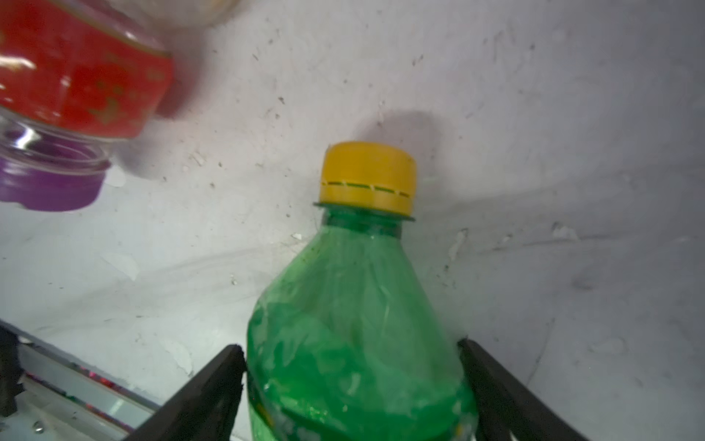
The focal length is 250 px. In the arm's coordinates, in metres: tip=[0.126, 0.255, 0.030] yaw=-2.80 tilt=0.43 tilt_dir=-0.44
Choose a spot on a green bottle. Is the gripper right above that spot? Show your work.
Green bottle: pixel (356, 371)
Going straight down, the gripper lands at: (356, 330)
Error right in the image ≈ 0.011 m
Error up in the image ≈ 0.020 m, after correcting for the viewing angle (in raw pixels, the point is below the landing spot)
Image right, in the arm's axes = (cos(yaw), sin(yaw)) = (cos(-2.80), sin(-2.80)) = (-0.942, -0.335)
Image up, in the arm's axes = (-sin(yaw), cos(yaw)) = (0.335, -0.942)
Move = error right × image right + error up × image up = 0.011 × (-0.942, -0.335) + 0.020 × (0.335, -0.942) = (-0.004, -0.023) m
New position = tip + move = (0.126, 0.255) + (-0.004, -0.023) = (0.122, 0.232) m
Distance to move = √((-0.004)² + (-0.023)²) = 0.023 m
Lined up (within 0.02 m)? 0.023 ≥ 0.02, so no
